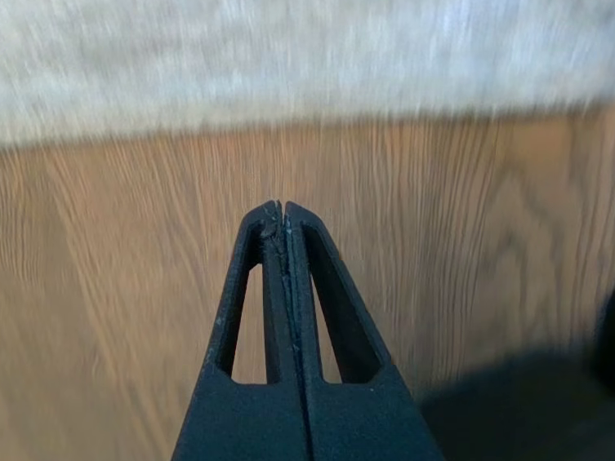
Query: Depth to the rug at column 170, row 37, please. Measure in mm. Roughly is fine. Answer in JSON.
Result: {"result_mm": 395}
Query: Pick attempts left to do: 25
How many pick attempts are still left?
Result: 25 pick attempts
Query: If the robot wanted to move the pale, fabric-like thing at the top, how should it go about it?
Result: Pinch it gently by its near edge and pull slowly.
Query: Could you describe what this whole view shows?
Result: A pair of black, tapered gripper fingers points forward over a brown wood-grain surface. A pale grey, fabric-like area runs across the top, and a dark blurry shape sits in the lower right. The background is out of focus.
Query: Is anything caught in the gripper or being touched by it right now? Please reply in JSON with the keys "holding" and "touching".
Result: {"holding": null, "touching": null}
